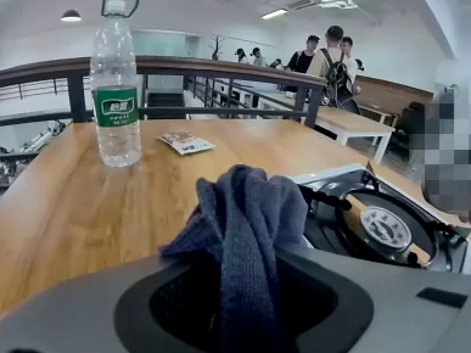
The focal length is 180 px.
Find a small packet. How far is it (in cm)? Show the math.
Pixel: (184, 143)
Edge pixels: (167, 144), (213, 144)
Span in the image = 213 - 167 = 46 px
Real span ≈ 11.6 cm
Distance from the camera = focal length × real span / span in the image = 180 × 11.6 / 46 = 45.4 cm
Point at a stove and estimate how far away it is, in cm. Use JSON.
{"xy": [380, 223], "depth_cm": 18.0}
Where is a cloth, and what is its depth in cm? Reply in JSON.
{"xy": [246, 257], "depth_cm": 7.1}
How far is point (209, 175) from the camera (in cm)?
36.7
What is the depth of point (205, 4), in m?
4.36
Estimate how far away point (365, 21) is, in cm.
320.2
